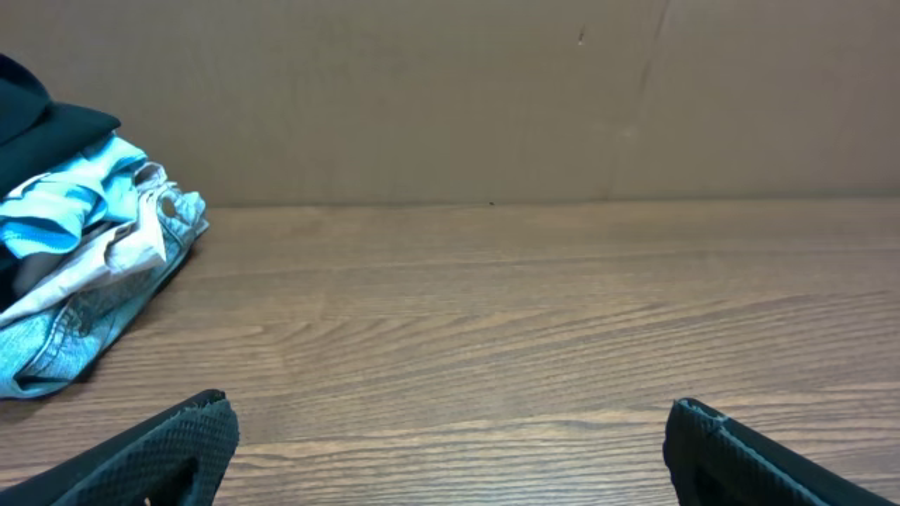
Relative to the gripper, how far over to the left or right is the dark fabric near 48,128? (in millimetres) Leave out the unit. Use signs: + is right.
-289
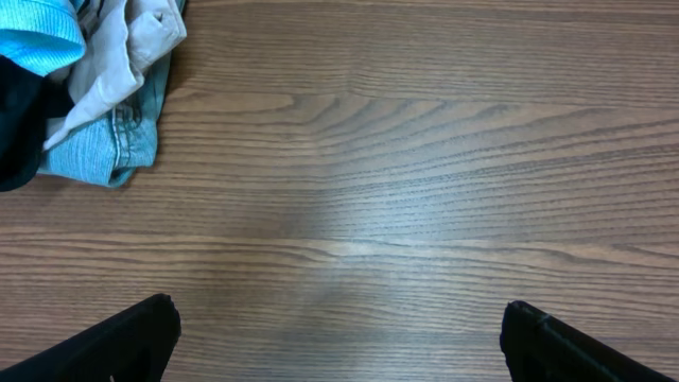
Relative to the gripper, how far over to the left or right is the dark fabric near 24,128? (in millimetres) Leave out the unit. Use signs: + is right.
-204
